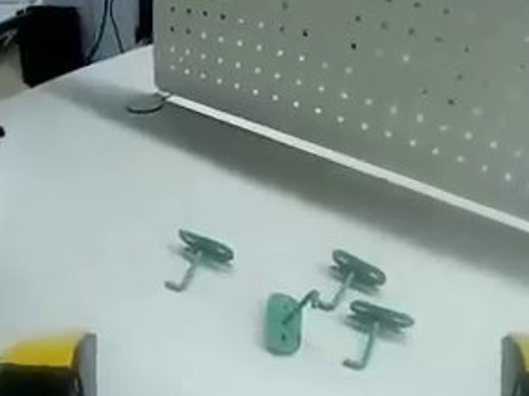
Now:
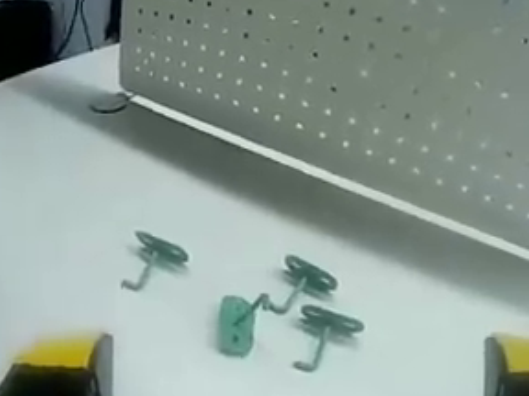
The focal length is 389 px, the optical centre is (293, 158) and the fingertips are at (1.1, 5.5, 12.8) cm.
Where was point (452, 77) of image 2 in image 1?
[493, 63]
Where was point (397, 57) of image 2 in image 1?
[438, 42]
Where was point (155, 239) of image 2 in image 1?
[198, 237]
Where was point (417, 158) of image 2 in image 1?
[461, 146]
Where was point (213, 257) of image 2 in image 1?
[260, 254]
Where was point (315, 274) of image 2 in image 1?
[362, 269]
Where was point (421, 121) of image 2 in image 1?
[464, 108]
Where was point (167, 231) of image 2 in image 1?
[211, 229]
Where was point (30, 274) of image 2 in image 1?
[69, 276]
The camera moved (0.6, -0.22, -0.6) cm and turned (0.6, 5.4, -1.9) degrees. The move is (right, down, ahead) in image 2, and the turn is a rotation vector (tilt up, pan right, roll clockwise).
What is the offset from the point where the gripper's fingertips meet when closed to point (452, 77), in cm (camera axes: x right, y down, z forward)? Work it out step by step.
In image 1: (493, 63)
Lens distortion: too large to triangulate
Depth ≈ 31.9 cm
Right of the camera ≈ 14.1 cm
Down from the camera ≈ -7.2 cm
Offset = (right, down, depth) - fingertips = (14.1, -7.2, 31.9) - (1.1, 5.5, 12.8) = (13.0, -12.7, 19.1) cm
Would closing now pinch that exact spot? no
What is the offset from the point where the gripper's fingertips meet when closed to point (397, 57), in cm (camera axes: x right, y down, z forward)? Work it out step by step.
In image 1: (438, 42)
Lens distortion: too large to triangulate
Depth ≈ 33.3 cm
Right of the camera ≈ 9.4 cm
Down from the camera ≈ -9.1 cm
Offset = (right, down, depth) - fingertips = (9.4, -9.1, 33.3) - (1.1, 5.5, 12.8) = (8.3, -14.6, 20.5) cm
Would closing now pinch that exact spot? no
